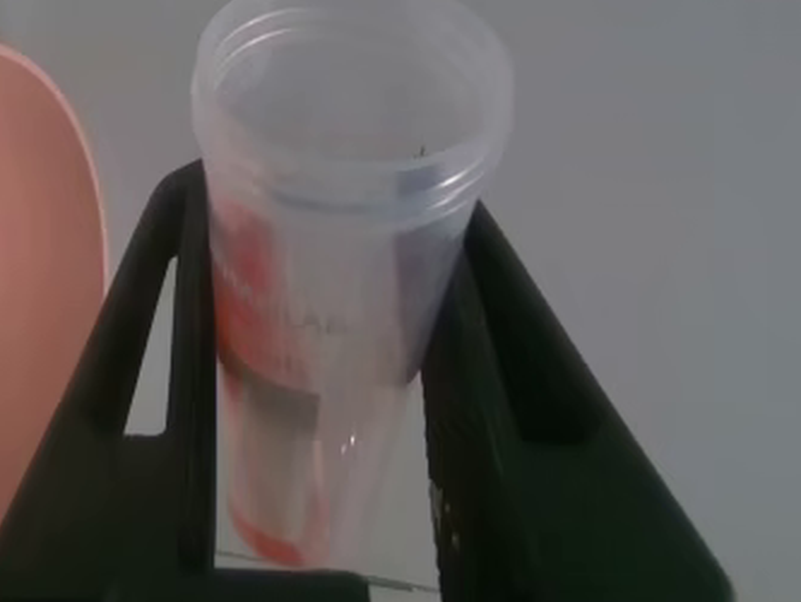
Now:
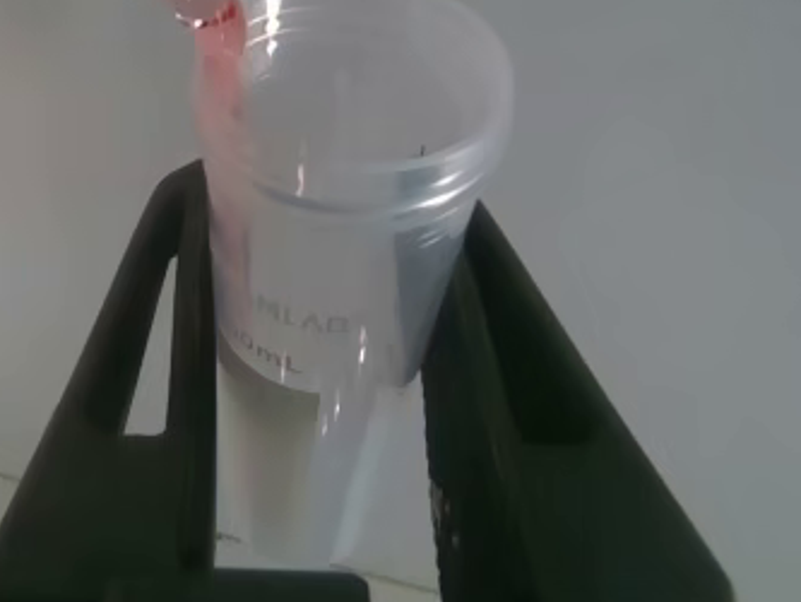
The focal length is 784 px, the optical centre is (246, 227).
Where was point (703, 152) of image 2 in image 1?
out of view
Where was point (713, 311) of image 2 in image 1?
out of view
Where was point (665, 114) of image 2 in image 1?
[796, 60]
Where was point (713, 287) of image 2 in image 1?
out of view
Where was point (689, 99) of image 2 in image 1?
out of view
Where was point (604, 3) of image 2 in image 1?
out of view
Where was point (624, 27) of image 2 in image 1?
out of view
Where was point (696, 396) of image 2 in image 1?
out of view
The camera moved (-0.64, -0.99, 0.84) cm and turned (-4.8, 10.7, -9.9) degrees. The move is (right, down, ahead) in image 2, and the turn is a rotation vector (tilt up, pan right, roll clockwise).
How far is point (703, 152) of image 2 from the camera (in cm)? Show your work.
In image 1: out of view, so can't triangulate
Estimated depth ≈ 27.5 cm
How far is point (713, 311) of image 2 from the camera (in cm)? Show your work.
In image 1: out of view, so can't triangulate
Estimated depth ≈ 29.8 cm
